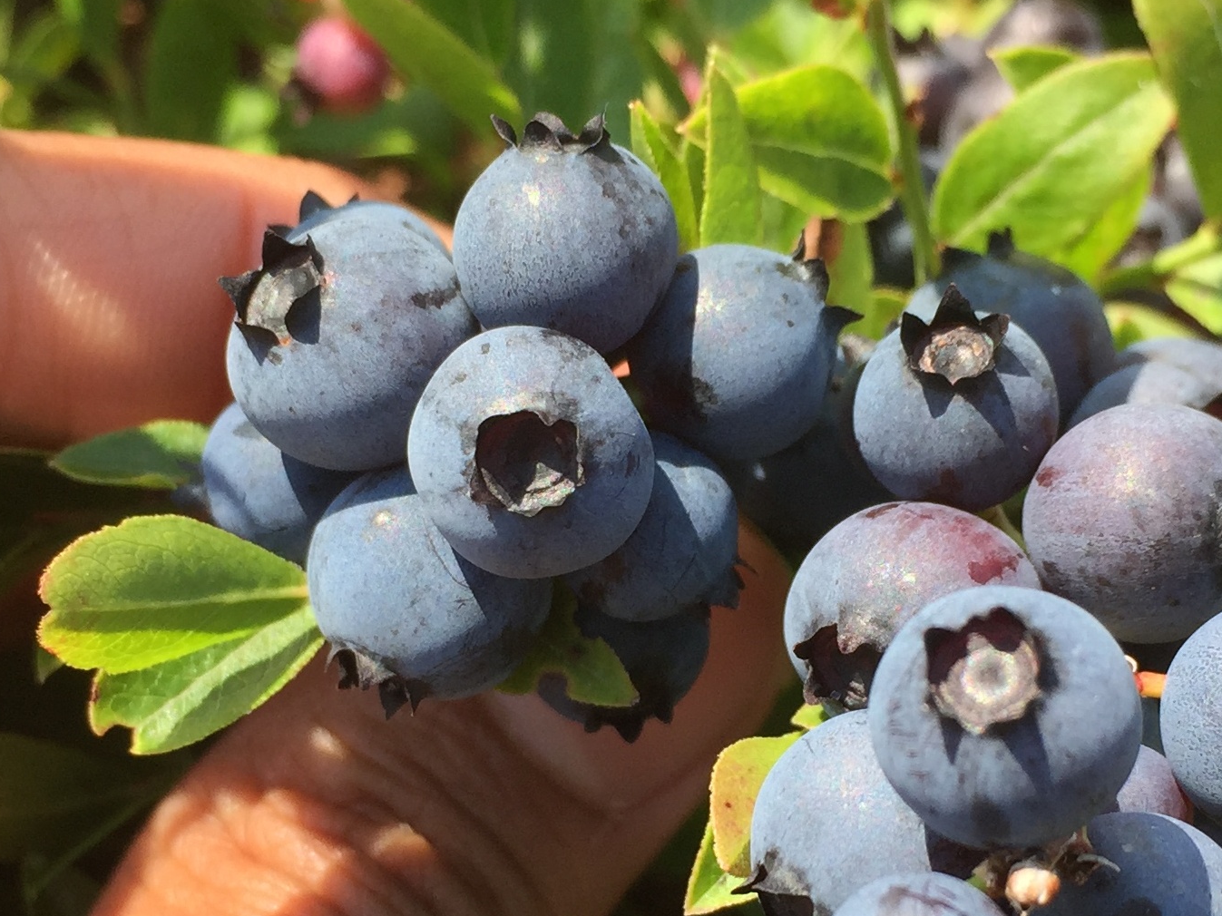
2 inches: is the cluster of blueberries at pixel <514, 420> wider than that? Yes or no? -> no
